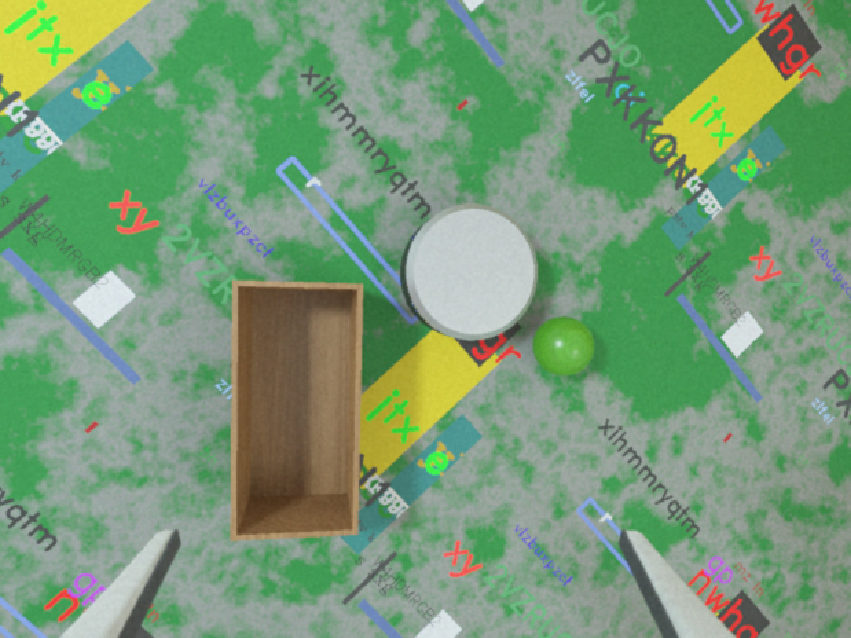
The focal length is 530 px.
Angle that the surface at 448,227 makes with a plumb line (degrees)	90
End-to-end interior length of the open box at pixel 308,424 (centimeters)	13.4
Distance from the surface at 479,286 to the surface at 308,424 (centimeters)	14.2
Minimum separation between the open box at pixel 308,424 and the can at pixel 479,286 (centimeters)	2.9
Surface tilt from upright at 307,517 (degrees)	0
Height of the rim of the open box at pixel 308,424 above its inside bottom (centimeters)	5.8
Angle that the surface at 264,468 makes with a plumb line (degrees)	90
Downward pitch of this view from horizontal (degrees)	79
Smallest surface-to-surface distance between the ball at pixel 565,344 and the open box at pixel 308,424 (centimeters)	11.8
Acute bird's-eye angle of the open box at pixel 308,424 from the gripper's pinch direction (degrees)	89
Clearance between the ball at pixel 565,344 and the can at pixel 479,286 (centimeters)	1.9
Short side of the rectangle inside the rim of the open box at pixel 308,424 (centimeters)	6.3
